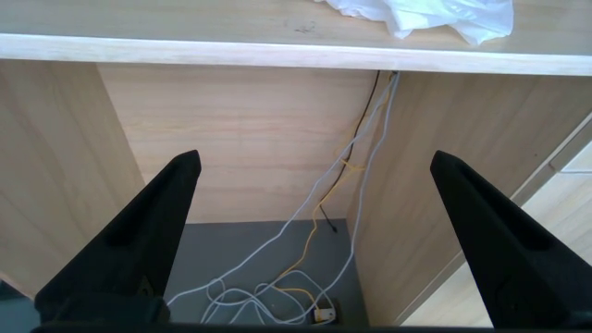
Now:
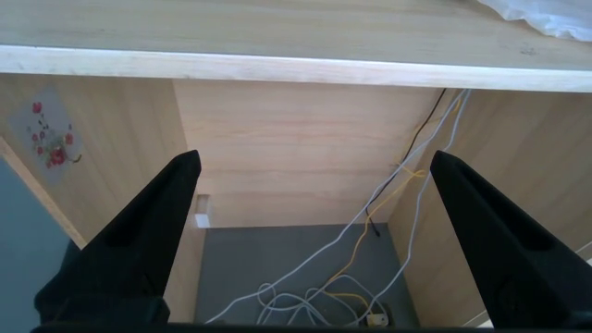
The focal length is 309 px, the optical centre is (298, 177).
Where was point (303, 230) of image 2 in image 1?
[260, 226]
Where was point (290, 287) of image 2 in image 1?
[240, 282]
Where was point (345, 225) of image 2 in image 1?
[303, 221]
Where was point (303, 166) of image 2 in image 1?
[248, 160]
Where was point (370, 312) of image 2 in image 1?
[316, 306]
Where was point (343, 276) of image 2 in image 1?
[295, 271]
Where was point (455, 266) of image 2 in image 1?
[391, 260]
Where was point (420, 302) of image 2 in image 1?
[368, 298]
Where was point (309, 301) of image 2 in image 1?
[257, 296]
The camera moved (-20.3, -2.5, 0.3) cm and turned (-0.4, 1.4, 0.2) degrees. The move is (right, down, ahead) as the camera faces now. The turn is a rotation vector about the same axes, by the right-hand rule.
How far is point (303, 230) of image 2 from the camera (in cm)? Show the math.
In image 1: (260, 226)
Lens distortion: small
Without the rotation = (260, 226) rotated by (0.4, -1.4, -0.2) degrees = (253, 224)
Disparity in x = 253 - 303 = -50 px
Pixels from centre = 253 - 298 = -45 px
Depth = (focal length × move right - pixels from centre × move ahead) / disparity = (309 × (-20.3) - (-45) × 0.3) / (-50) = (-6272.7 - (-13.5)) / (-50) = -6259.2 / (-50) = 125.2 cm
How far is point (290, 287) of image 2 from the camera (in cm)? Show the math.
In image 1: (240, 282)
Lens distortion: small
Without the rotation = (240, 282) rotated by (0.4, -1.4, -0.2) degrees = (233, 280)
Disparity in x = 233 - 290 = -57 px
Pixels from centre = 233 - 298 = -65 px
Depth = (focal length × move right - pixels from centre × move ahead) / disparity = (309 × (-20.3) - (-65) × 0.3) / (-57) = (-6272.7 - (-19.5)) / (-57) = -6253.2 / (-57) = 109.7 cm
